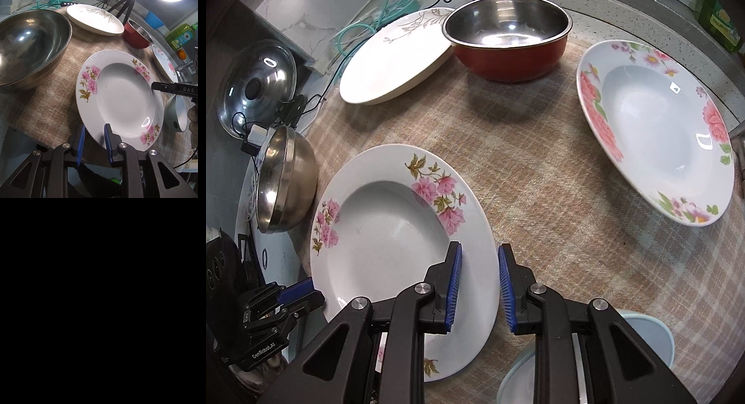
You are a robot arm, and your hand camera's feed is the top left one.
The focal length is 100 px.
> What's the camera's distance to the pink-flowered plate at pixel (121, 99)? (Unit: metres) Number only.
0.182
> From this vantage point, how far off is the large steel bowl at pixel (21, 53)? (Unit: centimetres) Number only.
12.9
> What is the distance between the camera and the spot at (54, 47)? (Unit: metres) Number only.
0.121
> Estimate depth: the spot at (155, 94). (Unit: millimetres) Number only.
207
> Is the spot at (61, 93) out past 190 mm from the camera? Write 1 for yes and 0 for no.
0
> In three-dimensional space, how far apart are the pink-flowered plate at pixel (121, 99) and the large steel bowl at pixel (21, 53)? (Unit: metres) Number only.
0.212
